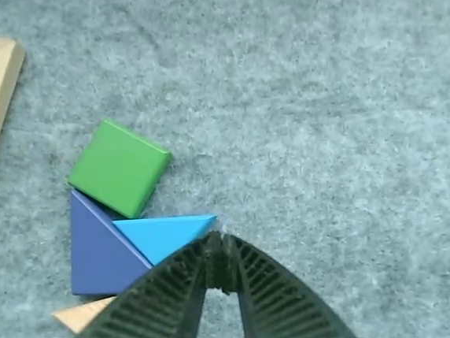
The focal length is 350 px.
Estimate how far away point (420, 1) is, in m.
0.177
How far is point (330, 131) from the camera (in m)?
0.169
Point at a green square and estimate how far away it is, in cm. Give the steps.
Location: (119, 166)
Edge pixels: (85, 148), (154, 189)
Size in pixels = √((154 − 85)² + (189 − 148)²) = 80 px
Physical size ≈ 3.7 cm
Depth = focal length × physical size ÷ size in pixels = 350 × 3.7 ÷ 80 = 16.2 cm
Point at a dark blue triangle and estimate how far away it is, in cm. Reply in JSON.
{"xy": [93, 254], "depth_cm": 15.7}
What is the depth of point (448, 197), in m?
0.163
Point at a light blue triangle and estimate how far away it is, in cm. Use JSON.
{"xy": [161, 233], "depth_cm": 15.5}
